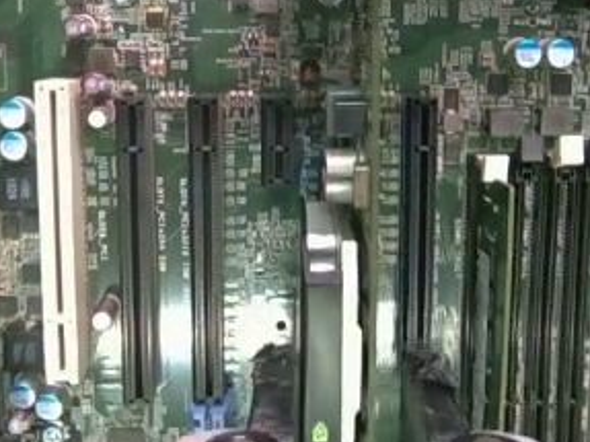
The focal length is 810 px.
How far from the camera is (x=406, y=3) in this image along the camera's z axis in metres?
0.227

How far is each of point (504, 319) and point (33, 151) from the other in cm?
14.7

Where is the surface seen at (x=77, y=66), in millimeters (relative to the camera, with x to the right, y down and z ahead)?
(-62, -44, 228)

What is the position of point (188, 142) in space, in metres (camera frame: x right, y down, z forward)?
(-0.031, -0.023, 0.232)

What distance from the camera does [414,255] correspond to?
0.237m

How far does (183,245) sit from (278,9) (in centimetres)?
7.4

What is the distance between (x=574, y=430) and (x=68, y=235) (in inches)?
6.44

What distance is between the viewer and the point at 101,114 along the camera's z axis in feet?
0.725

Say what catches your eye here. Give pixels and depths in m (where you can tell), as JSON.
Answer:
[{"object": "green motherboard", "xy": [519, 146], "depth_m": 0.220}, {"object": "gpu", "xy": [329, 391]}]

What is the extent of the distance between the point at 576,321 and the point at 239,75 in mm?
126

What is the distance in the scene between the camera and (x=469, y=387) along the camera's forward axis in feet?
0.823

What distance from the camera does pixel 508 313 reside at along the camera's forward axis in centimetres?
24.6

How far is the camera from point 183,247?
0.240 metres

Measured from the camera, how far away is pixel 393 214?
0.779 ft

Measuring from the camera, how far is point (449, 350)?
0.815 feet
